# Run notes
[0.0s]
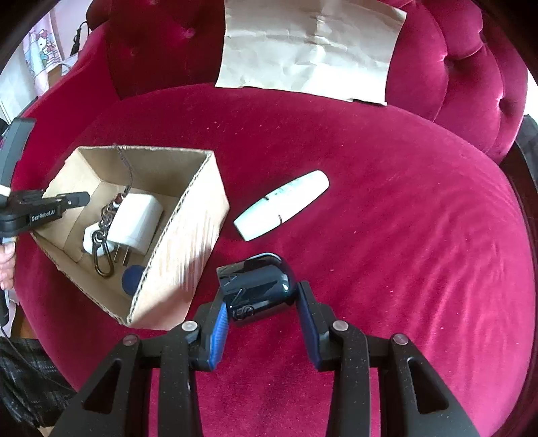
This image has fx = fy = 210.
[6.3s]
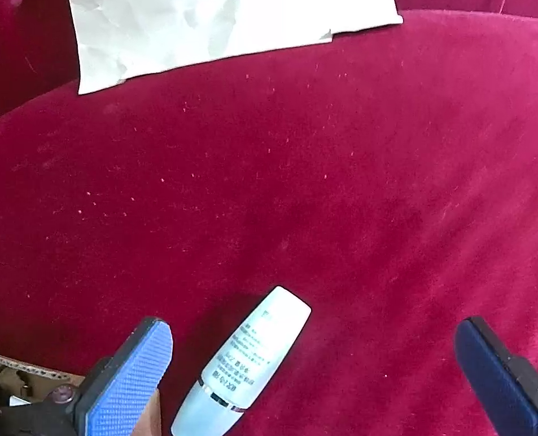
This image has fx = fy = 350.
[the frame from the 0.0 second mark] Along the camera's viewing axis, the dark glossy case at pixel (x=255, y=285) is 10.3 cm out.
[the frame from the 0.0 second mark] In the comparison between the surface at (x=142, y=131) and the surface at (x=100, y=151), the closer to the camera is the surface at (x=100, y=151).
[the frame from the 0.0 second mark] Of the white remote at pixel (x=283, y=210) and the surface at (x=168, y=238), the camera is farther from the white remote at pixel (x=283, y=210).
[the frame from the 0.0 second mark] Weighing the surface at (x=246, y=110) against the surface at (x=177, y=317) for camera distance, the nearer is the surface at (x=177, y=317).
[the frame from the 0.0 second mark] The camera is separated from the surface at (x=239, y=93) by 29.0 cm.
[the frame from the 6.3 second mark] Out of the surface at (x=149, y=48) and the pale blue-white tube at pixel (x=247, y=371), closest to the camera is the pale blue-white tube at pixel (x=247, y=371).
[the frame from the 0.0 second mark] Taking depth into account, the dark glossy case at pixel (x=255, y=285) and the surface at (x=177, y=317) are 7.1 cm apart.
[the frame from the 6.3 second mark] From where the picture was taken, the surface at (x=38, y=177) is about 25.9 cm away.
